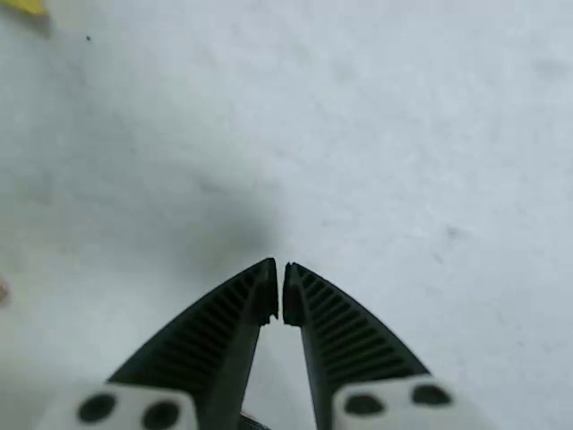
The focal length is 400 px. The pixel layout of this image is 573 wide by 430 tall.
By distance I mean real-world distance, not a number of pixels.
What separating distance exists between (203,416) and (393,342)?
4.3cm

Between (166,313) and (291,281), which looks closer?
(291,281)

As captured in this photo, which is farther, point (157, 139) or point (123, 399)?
point (157, 139)

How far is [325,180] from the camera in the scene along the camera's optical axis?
128mm

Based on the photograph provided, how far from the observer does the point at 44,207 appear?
139mm

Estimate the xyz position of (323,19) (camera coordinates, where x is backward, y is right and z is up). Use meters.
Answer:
(-0.109, 0.008, 0.053)

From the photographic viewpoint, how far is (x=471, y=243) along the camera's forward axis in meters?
0.135

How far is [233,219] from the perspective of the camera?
13.7 cm

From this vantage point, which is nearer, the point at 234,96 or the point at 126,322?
the point at 234,96

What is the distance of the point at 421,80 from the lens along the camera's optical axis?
114 mm

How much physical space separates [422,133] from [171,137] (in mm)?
76

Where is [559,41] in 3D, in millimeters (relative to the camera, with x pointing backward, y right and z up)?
(-107, 70, 46)

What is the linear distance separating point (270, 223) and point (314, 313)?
0.136 ft

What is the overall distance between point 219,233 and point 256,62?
0.188 feet

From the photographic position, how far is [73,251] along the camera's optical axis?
0.146 metres

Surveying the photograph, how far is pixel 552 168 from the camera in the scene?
122 millimetres

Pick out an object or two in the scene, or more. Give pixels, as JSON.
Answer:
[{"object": "yellow scrap", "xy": [22, 6]}]

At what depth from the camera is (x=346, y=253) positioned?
0.140 m
